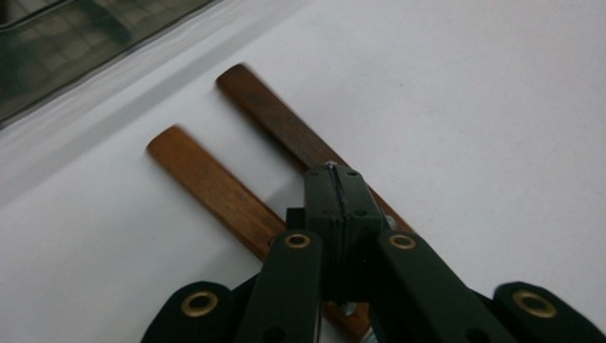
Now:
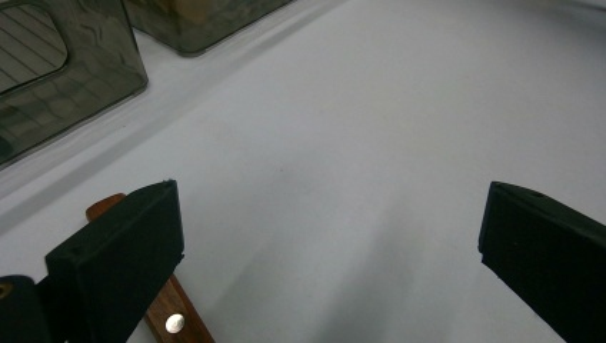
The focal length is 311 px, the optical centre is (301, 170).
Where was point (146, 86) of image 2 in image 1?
out of view
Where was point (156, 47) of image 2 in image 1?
out of view
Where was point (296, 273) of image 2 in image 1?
[419, 195]
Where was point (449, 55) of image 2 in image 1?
out of view
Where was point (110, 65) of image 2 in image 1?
out of view
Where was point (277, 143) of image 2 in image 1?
[398, 52]
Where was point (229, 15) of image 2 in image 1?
out of view
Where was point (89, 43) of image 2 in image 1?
out of view
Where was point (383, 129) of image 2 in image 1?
[526, 44]
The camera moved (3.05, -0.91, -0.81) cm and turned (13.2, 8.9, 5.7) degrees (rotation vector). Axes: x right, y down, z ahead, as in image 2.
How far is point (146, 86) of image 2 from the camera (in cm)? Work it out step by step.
Same point in image 1: out of view, so can't triangulate
Depth by eye ≈ 18.3 cm
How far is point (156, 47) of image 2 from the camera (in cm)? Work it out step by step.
Same point in image 1: out of view, so can't triangulate
Depth by eye ≈ 20.8 cm
